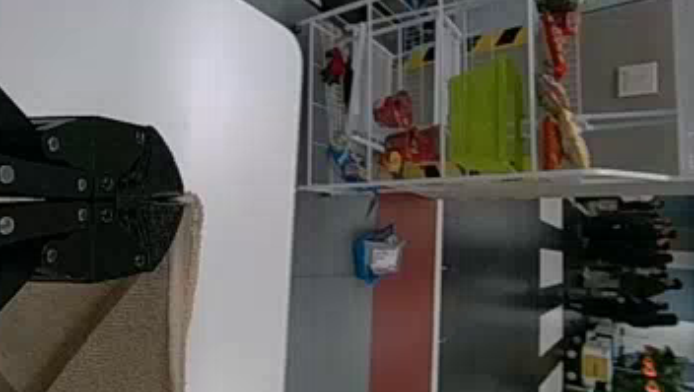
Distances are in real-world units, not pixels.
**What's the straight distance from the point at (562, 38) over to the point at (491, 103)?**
30 cm

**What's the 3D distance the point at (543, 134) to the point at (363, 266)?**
109 cm

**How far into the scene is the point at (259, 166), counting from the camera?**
50 cm

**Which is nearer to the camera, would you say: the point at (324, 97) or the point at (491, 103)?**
the point at (491, 103)

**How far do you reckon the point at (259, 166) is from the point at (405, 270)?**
224 cm

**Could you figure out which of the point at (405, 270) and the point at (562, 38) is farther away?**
the point at (405, 270)

